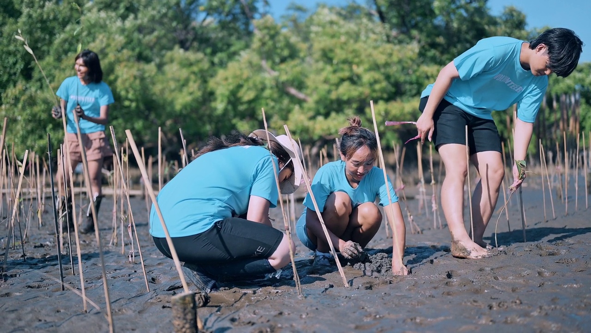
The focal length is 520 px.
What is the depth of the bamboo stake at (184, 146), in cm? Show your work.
Endpoints: (181, 127), (187, 164)
True size ≈ 29.7 cm
Size in pixels = √((187 − 181)² + (164 − 127)²) = 37 px
Depth = focal length × true size / size in pixels = 520 × 29.7 / 37 = 417.4 cm
